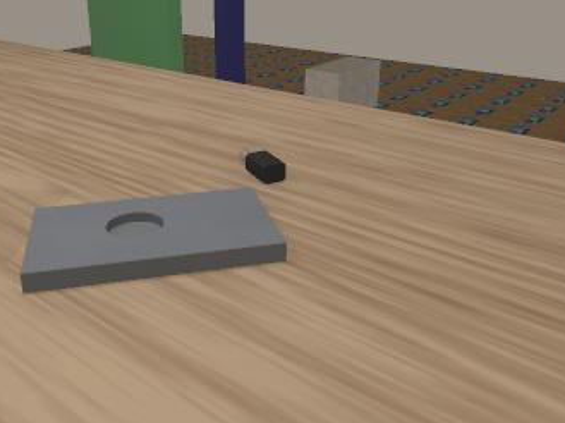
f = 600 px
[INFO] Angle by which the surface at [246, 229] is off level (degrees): 0°
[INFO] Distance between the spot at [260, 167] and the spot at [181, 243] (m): 0.10 m
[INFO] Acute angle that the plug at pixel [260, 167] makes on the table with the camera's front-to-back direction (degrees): 29°
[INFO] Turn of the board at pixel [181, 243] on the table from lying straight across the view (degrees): 16°
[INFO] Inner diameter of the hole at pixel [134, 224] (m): 0.03 m
